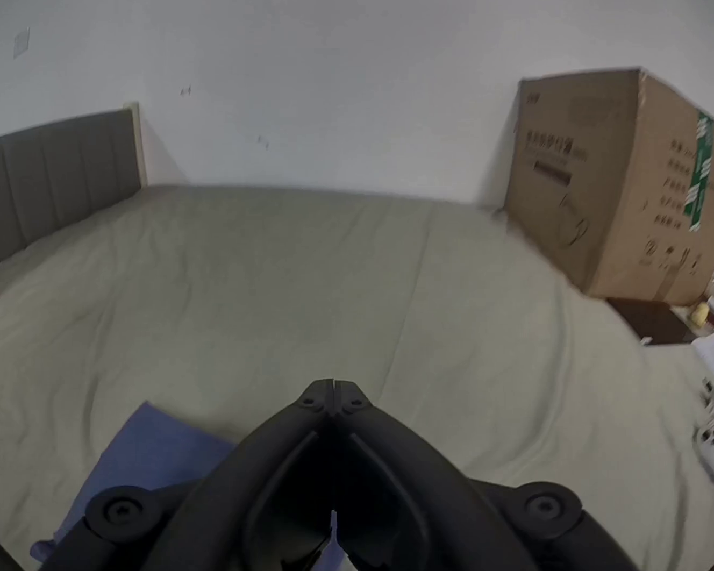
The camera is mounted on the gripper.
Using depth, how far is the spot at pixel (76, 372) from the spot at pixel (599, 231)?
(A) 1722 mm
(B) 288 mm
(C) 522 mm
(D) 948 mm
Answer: D
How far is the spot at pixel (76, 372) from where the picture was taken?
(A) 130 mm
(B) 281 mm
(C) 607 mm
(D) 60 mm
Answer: B
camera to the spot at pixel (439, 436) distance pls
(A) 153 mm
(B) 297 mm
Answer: B
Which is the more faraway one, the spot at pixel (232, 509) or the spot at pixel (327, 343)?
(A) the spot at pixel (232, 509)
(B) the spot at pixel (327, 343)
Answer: B
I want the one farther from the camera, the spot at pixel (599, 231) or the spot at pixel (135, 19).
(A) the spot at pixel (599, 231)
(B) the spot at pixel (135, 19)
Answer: B
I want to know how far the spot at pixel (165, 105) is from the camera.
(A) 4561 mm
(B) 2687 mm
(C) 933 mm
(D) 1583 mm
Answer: C
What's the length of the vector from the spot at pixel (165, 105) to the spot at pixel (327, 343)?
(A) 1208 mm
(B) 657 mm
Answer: A
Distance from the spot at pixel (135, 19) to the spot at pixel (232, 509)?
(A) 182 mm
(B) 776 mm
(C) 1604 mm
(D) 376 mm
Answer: C
